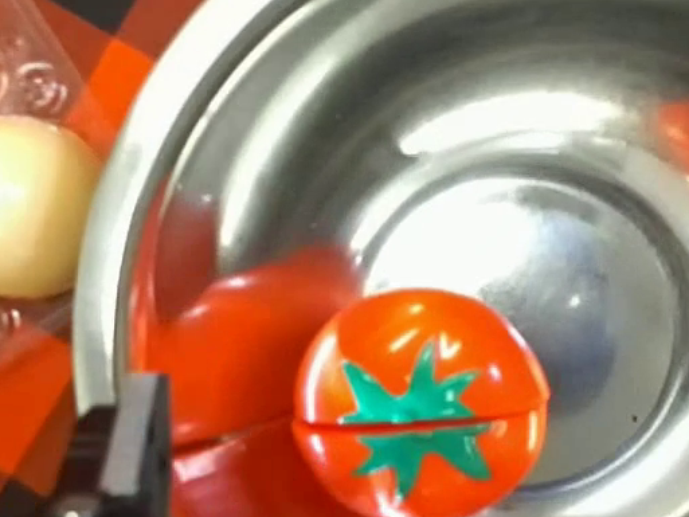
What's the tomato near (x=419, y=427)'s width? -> Probably around 5.1 cm.
